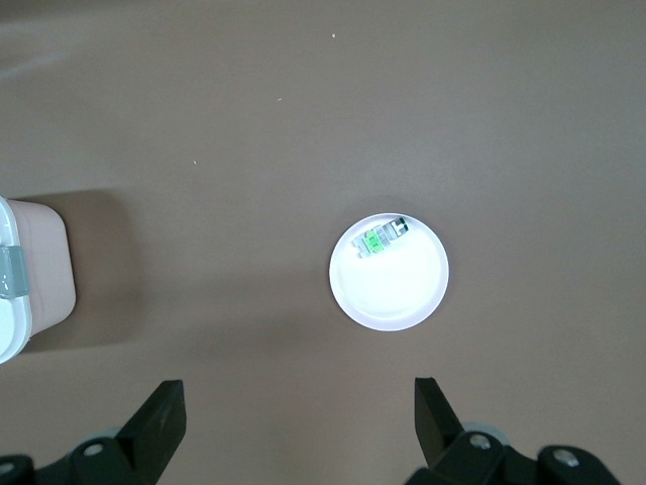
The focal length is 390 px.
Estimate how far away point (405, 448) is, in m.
0.641
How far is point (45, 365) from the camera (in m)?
0.655
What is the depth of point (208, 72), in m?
0.610
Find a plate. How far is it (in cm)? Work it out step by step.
Position in the image: (389, 290)
Edge pixels: (329, 272), (448, 272)
Size in pixels = 448 - 329 = 119 px
Physical size ~ 18.4 cm
Distance from the camera = focal length * physical size / size in pixels = 390 * 18.4 / 119 = 60.3 cm
